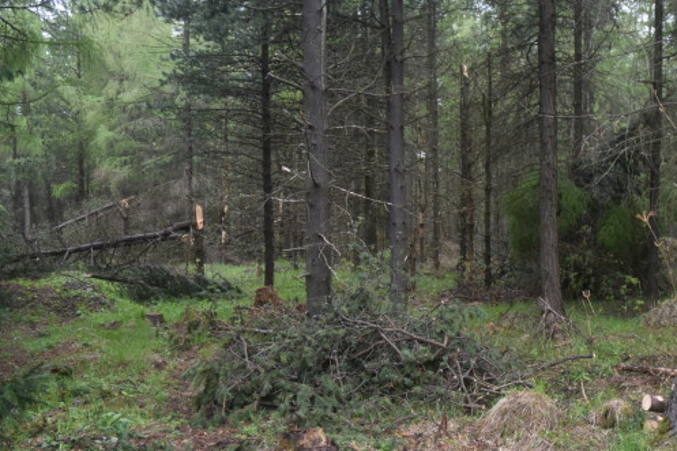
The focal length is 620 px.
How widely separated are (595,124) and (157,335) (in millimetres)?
9095

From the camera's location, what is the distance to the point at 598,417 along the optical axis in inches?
234

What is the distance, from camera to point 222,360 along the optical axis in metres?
7.47

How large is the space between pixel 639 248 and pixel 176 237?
11.0m

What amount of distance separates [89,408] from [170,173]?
20369 millimetres

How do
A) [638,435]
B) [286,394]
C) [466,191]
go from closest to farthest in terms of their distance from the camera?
[638,435]
[286,394]
[466,191]

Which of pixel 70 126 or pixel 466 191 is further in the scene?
pixel 70 126

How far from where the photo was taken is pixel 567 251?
14.1m

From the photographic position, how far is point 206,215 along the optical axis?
22.6 metres

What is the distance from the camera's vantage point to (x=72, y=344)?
32.8 ft

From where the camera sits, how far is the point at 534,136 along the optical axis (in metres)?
14.1

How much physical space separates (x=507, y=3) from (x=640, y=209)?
5435mm

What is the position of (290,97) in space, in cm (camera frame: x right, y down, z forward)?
(-129, -356, 1798)

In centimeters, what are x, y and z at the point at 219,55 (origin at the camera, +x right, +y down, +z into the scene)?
(-255, -369, 1420)

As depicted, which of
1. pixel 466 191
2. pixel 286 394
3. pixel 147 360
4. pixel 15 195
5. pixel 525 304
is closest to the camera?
pixel 286 394

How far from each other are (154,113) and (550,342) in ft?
59.8

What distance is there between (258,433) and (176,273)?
9406 mm

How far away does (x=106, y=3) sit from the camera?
10.2 meters

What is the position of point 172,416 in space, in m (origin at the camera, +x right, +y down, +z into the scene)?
(-1.84, 2.13, 6.98)

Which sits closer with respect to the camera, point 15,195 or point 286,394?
point 286,394

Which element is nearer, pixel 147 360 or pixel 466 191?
pixel 147 360

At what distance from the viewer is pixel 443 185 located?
28696mm

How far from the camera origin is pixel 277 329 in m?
8.17
